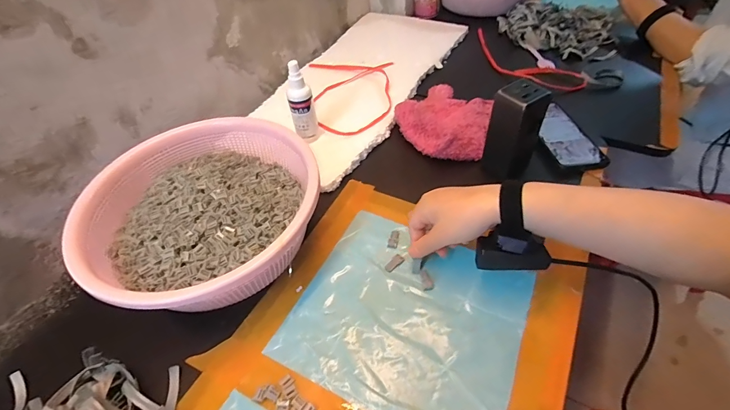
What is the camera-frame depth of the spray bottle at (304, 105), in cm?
55.2
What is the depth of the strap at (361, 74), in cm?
67.3
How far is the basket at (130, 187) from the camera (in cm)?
44.8
